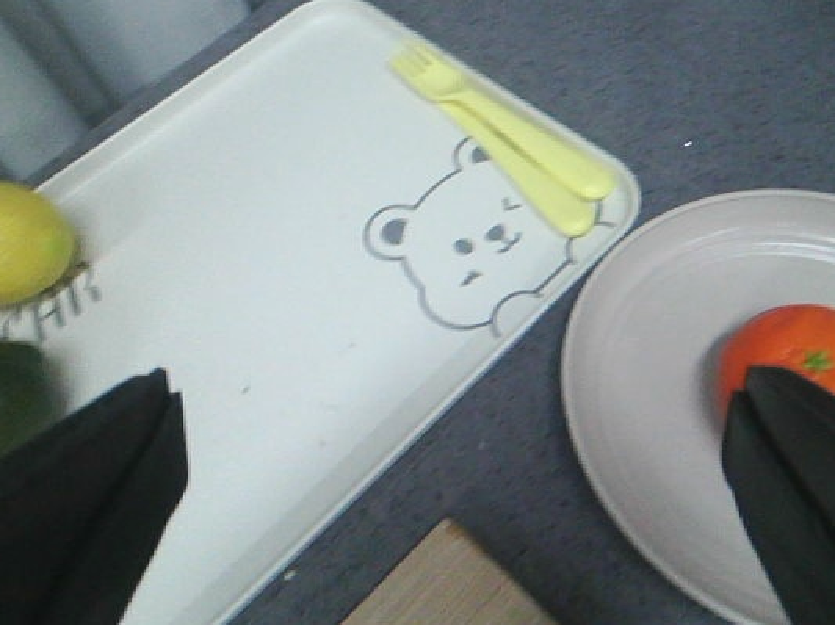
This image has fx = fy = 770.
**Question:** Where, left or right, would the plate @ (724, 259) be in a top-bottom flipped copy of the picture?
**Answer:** right

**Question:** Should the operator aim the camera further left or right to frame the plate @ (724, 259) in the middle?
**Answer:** right

